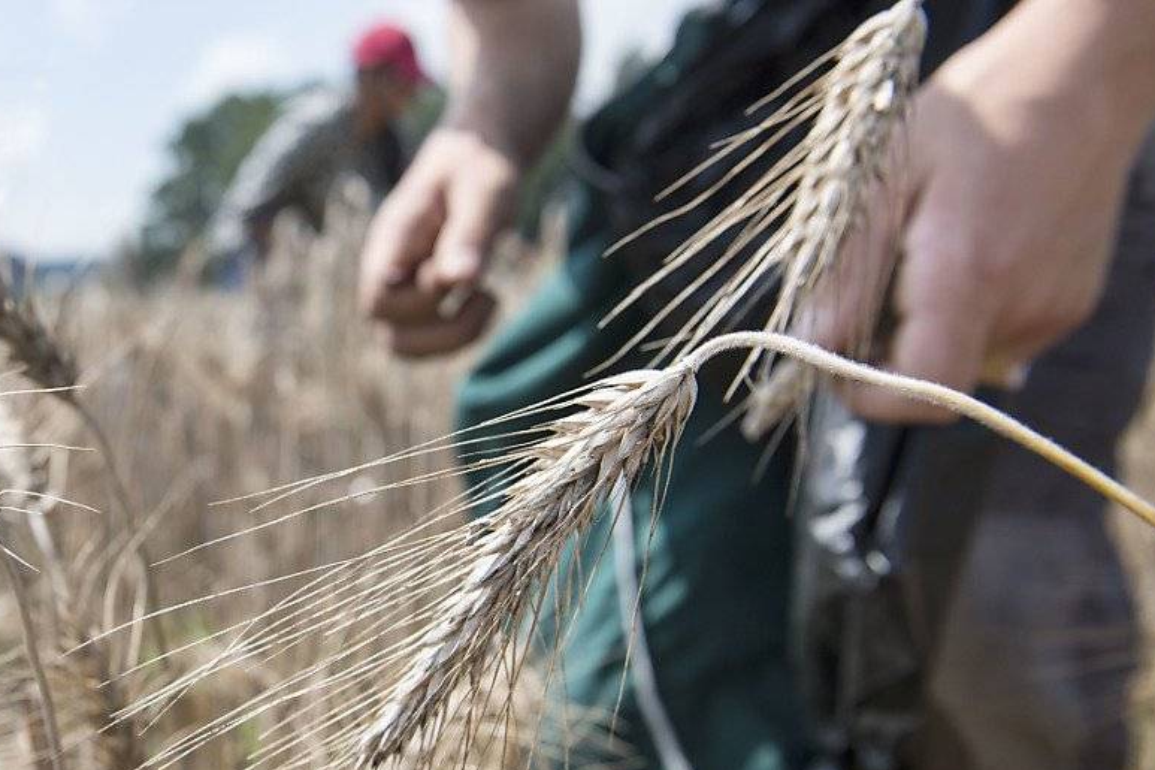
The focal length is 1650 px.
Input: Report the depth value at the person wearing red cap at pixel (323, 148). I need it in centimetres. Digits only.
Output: 480.1
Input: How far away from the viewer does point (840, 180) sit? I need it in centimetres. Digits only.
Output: 120.1
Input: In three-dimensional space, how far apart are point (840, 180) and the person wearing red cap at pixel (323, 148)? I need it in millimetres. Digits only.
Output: 3707
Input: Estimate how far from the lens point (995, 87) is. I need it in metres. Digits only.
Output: 1.334
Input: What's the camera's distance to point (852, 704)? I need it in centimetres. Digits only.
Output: 190.3
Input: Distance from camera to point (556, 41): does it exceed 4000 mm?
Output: No.
